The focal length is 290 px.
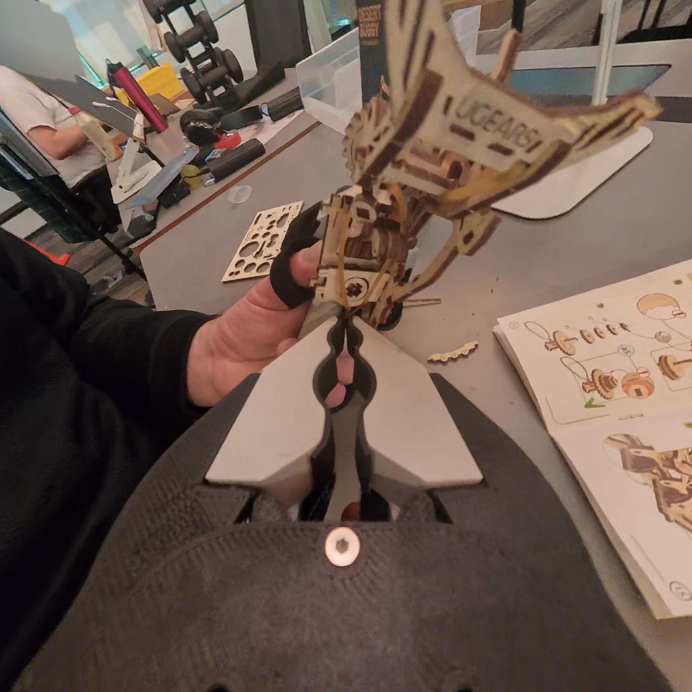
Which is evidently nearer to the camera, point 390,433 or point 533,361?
point 390,433

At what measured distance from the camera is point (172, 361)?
229 millimetres

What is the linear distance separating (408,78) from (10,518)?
25.8 cm

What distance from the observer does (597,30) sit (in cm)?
159.2

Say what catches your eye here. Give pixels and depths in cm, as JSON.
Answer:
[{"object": "booklet", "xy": [584, 430], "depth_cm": 17.9}, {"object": "loose wooden strip", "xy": [454, 354], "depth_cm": 23.5}, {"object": "tabletop", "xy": [505, 254], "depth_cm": 27.7}]

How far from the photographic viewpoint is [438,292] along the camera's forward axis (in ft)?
0.919

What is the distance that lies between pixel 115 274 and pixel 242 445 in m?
2.938

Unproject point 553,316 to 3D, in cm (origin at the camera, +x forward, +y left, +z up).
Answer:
(20.8, -14.9, 2.1)

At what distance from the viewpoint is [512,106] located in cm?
5.7

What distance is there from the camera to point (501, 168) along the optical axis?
0.070 meters

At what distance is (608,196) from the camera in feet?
0.899

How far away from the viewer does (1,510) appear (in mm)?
154

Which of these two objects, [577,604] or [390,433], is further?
[390,433]

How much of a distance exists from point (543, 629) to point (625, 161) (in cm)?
41.4

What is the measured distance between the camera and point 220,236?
1.654 ft

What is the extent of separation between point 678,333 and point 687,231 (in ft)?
0.385

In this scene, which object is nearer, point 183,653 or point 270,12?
point 183,653

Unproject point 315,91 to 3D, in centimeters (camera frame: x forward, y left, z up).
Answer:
(62.2, 6.5, 54.6)
